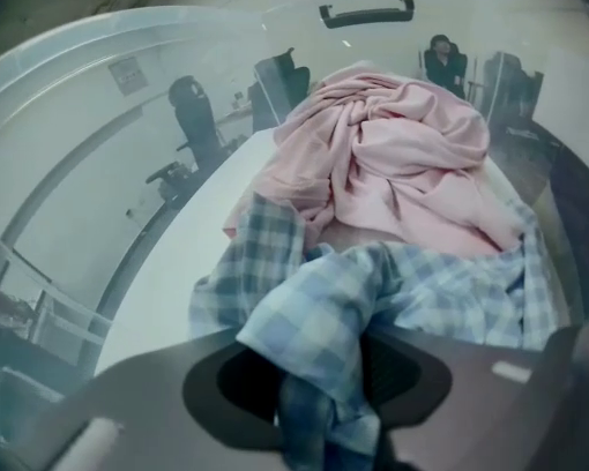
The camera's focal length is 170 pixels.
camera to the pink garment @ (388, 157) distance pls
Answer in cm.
17.2cm.

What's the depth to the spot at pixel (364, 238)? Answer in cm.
I'd estimate 17.5cm.

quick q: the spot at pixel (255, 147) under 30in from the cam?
yes

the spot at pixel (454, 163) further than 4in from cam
yes

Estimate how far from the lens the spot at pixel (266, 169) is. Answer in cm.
I'd estimate 23.7cm.

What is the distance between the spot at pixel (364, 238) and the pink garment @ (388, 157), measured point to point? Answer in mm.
roughly 99mm

